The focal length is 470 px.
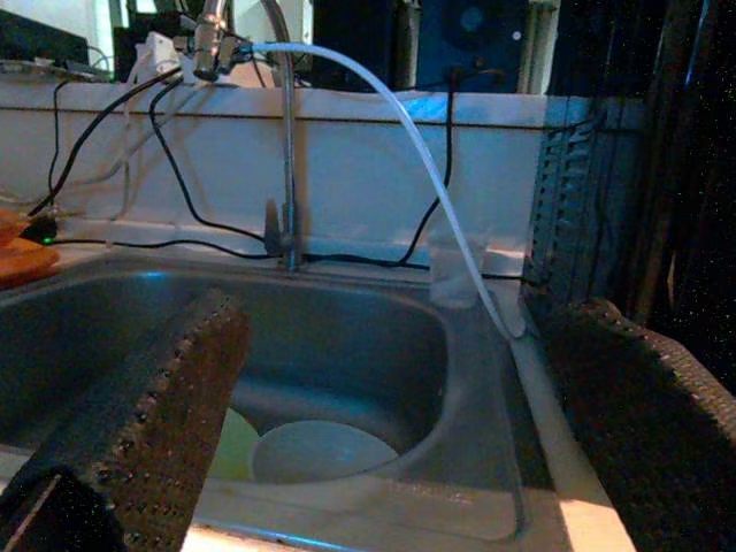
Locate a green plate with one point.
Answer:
[232, 442]

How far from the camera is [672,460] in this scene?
6.7cm

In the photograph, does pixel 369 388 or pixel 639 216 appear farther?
pixel 369 388

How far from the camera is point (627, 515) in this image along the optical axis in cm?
7.6

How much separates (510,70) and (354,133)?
0.218 m

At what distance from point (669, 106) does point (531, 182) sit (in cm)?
37.8

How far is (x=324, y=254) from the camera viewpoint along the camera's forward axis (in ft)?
2.190

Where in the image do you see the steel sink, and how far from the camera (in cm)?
(380, 334), 55.8 cm

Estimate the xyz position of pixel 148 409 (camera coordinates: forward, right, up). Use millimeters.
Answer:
(61, -29, -19)

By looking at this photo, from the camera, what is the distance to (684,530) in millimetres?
65

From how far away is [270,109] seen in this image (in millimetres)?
607

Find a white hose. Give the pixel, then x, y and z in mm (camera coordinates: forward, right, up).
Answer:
[427, 159], at (319, 43, 76)

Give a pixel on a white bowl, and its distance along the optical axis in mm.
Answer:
(323, 452), 491 mm

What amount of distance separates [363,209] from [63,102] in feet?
1.513

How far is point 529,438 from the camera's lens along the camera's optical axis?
290mm

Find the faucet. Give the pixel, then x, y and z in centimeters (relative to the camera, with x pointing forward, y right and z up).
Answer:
[289, 129], at (57.3, -9.5, 17.4)

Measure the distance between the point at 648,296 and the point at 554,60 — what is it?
0.956 feet

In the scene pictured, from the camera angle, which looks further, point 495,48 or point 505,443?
point 495,48

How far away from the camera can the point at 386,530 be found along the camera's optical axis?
0.214m

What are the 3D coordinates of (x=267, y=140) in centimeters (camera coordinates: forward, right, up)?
(62.8, -13.4, 17.5)

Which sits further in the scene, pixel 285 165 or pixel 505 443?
pixel 285 165

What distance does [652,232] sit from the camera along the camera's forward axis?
0.222m
